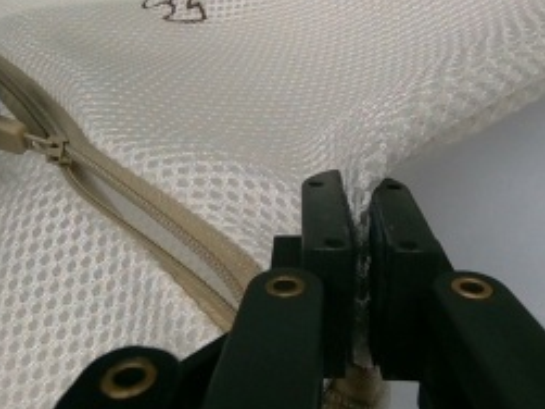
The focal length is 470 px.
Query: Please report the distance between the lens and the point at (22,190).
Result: 14.6 cm
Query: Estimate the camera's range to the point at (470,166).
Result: 17.0 cm
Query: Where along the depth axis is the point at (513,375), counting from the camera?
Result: 5.2 cm
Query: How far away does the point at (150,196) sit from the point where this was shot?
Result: 12.0 cm
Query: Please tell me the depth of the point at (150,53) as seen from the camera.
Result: 20.6 cm
